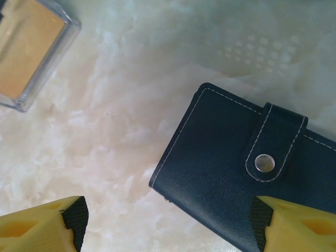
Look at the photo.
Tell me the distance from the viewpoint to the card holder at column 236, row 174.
4.5 in
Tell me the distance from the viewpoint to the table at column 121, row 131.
6.4 in
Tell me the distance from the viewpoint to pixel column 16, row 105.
8.4 in
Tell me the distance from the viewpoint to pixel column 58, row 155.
7.4 in
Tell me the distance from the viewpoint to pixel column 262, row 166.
4.2 in
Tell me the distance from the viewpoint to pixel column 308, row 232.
2.4 in
